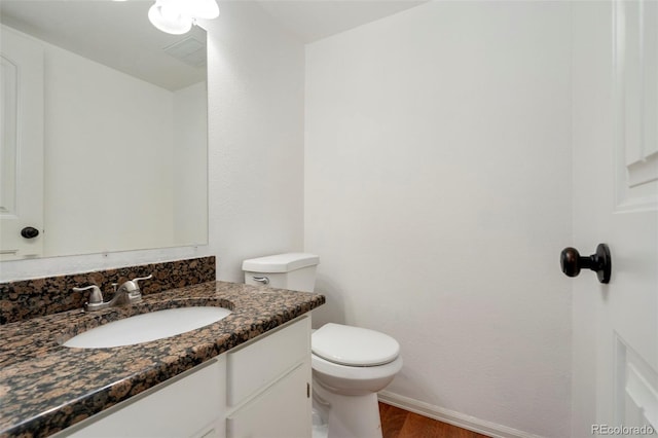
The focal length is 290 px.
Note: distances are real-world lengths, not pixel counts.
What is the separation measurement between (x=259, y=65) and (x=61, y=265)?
4.27 ft

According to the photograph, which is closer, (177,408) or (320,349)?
(177,408)

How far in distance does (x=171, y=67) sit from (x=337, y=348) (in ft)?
4.54

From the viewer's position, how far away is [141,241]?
105cm

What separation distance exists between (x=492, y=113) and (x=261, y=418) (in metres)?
1.59

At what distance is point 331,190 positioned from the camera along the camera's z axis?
6.13 feet

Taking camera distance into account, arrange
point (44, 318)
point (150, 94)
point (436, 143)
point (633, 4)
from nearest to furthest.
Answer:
point (633, 4) → point (44, 318) → point (150, 94) → point (436, 143)

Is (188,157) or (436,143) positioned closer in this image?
(188,157)

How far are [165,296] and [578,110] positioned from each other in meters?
1.65

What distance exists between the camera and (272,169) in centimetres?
169

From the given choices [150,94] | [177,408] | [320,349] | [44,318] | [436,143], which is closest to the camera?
[177,408]

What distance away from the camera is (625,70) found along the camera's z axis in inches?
16.5

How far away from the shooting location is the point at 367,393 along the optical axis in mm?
1252

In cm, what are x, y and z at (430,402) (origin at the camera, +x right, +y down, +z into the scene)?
(55, 100, 157)

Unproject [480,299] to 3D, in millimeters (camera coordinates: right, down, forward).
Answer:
(766, 408, 1453)

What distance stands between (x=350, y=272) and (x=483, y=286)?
0.74 meters

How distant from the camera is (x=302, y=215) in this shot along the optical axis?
6.41 feet

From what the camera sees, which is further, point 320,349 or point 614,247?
point 320,349

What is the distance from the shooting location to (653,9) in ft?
1.10

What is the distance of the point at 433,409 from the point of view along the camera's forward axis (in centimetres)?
155

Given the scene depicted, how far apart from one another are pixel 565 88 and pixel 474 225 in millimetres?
718

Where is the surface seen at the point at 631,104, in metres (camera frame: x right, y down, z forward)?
(0.42, -0.16, 0.40)

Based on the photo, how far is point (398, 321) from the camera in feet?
5.42
